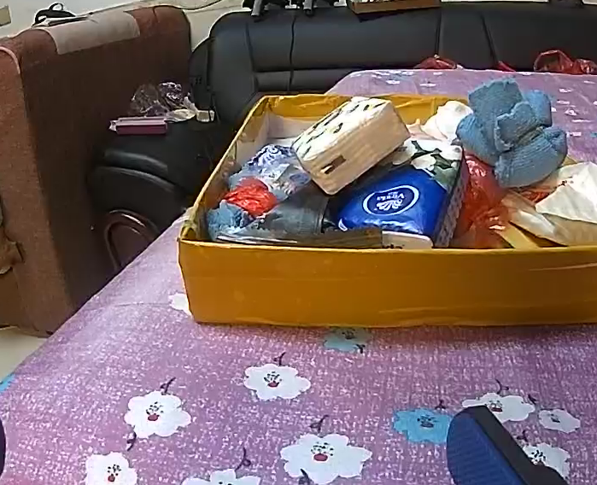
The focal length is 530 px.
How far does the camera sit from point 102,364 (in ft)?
0.684

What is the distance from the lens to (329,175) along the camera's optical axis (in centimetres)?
25.5

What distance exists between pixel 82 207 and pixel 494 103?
1.370 metres

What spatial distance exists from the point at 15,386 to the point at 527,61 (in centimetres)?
170.3

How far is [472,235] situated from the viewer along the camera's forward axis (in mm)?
263

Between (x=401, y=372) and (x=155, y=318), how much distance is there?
0.118m

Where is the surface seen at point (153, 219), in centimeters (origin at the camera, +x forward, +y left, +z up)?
(143.1, 40.5, 6.4)

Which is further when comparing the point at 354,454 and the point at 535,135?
the point at 535,135

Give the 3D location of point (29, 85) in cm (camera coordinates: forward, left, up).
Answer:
(115.4, 66.4, 40.2)

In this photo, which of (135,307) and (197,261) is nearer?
(197,261)

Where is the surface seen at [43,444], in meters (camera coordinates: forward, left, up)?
(0.170, 0.094, -0.076)

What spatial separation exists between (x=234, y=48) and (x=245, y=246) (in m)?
1.694

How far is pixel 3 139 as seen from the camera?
121.2 centimetres

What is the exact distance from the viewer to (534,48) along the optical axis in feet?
4.981

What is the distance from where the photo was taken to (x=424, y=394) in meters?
0.190

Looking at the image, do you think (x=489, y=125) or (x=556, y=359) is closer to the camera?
(x=556, y=359)

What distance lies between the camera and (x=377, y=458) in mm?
158

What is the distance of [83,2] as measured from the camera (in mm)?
2016

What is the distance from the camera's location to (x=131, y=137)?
147.6 cm

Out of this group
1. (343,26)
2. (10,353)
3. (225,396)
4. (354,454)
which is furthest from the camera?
(343,26)

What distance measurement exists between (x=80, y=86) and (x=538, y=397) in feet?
4.766

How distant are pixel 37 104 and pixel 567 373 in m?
1.329

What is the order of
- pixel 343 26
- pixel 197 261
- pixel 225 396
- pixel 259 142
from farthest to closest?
pixel 343 26 > pixel 259 142 > pixel 197 261 > pixel 225 396
